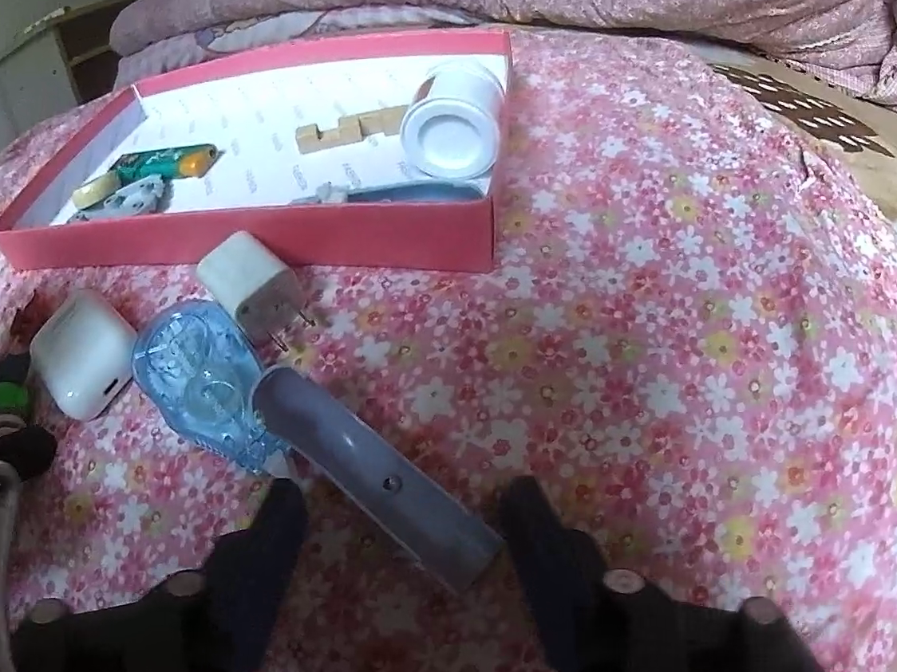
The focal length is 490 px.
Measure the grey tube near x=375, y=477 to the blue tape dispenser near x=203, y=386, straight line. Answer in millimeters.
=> 66 mm
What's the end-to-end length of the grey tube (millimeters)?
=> 76 mm
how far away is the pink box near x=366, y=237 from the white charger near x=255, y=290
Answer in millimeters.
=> 41 mm
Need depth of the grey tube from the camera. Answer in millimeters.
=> 123 mm
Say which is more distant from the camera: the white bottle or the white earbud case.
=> the white bottle
